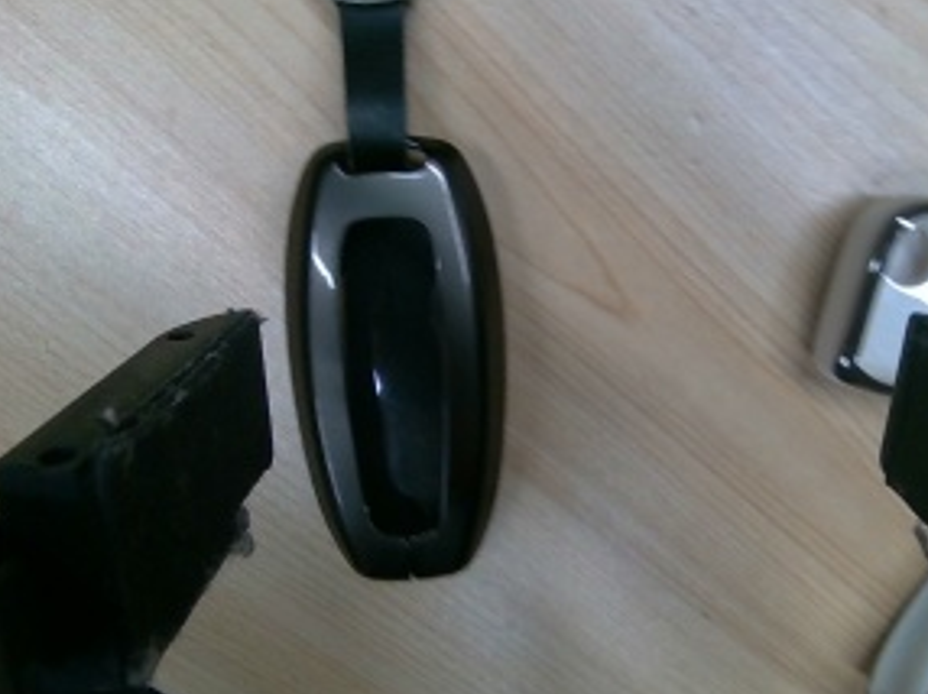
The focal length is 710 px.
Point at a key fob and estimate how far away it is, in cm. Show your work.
Pixel: (394, 293)
Edge pixels: (384, 173), (411, 575)
Size in the image = sqrt((411 - 384)^2 + (575 - 173)^2) = 403 px
Actual size ≈ 8.0 cm
Depth = focal length * actual size / size in the image = 710 * 8.0 / 403 = 14.1 cm
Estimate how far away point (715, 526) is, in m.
0.161
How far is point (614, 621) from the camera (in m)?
0.164
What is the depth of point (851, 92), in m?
0.144
